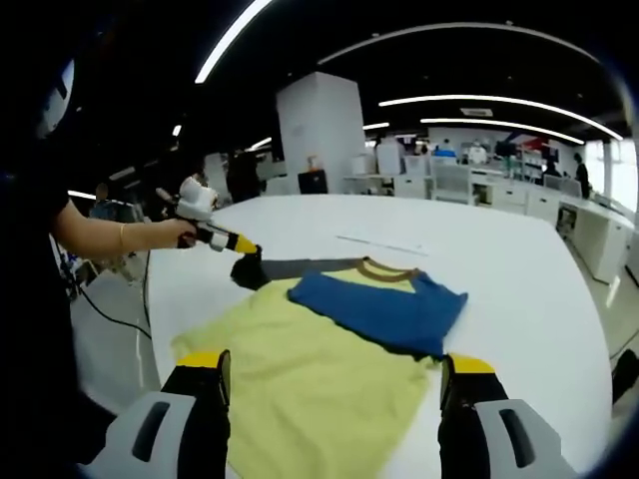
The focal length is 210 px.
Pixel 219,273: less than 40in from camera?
yes

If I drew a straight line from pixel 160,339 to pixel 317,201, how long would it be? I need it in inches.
43.8

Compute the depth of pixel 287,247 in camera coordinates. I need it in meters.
0.624

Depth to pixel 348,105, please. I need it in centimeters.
281.4

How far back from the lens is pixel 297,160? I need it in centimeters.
307.6

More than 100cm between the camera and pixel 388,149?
yes

